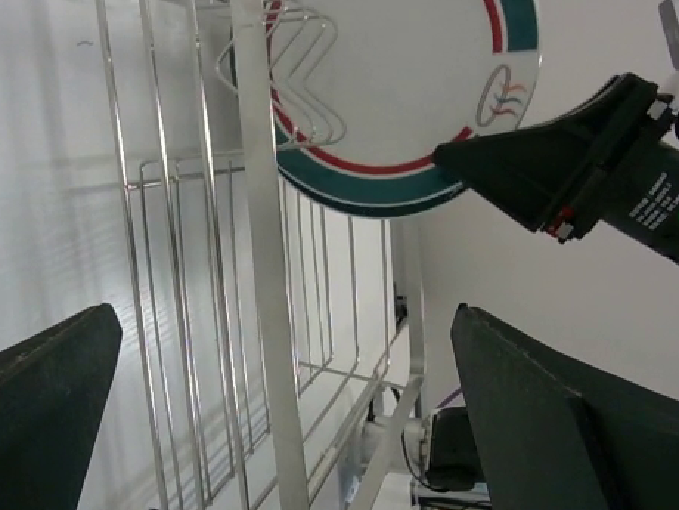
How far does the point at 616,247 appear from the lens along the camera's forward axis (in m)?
0.98

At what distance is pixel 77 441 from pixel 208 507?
0.30 m

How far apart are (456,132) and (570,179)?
0.09 metres

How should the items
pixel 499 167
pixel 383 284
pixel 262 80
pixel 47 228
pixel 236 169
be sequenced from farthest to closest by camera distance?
pixel 383 284 > pixel 236 169 > pixel 499 167 > pixel 47 228 > pixel 262 80

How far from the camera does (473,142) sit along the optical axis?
364 millimetres

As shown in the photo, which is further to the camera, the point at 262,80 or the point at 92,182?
the point at 92,182

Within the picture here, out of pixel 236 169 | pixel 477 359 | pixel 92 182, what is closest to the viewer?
pixel 477 359

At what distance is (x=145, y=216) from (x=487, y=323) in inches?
9.62

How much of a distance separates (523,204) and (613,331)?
0.76 metres

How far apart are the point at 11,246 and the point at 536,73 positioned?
31.9 centimetres

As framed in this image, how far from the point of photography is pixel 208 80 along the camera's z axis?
15.33 inches

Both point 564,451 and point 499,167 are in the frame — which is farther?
point 499,167

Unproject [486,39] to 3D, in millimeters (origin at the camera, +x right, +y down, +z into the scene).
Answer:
(95, -140, 379)

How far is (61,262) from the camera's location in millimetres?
263

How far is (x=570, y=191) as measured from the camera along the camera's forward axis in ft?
1.11

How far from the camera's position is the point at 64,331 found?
0.12m

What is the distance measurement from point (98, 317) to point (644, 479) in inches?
4.43

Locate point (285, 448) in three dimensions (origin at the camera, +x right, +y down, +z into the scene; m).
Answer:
(-0.023, 0.083, 0.249)

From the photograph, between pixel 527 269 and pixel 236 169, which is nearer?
pixel 236 169

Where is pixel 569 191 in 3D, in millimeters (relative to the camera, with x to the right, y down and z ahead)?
(131, -37, 338)

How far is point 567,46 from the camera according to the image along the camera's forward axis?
0.97m

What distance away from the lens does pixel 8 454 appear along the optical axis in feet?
0.30

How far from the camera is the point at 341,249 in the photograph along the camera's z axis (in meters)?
0.67
